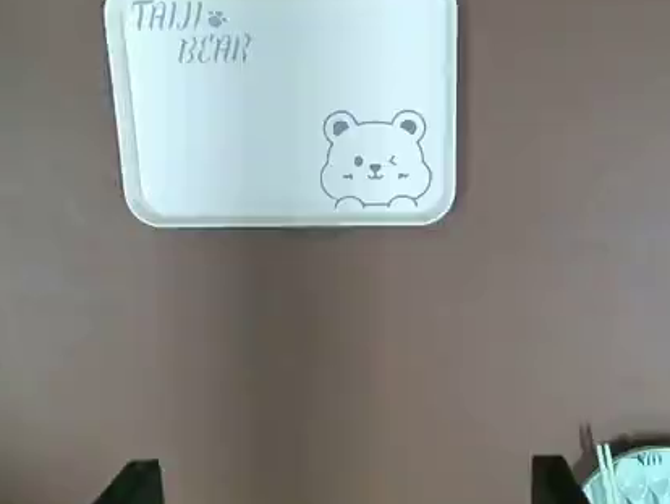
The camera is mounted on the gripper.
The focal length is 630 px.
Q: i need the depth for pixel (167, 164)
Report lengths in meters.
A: Depth: 0.595 m.
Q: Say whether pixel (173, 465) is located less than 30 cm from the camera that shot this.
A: no
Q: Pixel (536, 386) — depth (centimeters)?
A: Close to 61.5 cm.
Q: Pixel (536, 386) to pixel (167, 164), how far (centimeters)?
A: Straight line: 41.7 cm.
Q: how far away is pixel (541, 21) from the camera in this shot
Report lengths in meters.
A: Roughly 0.527 m from the viewpoint.
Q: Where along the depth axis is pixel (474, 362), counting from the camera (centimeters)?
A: I'd estimate 61.5 cm.
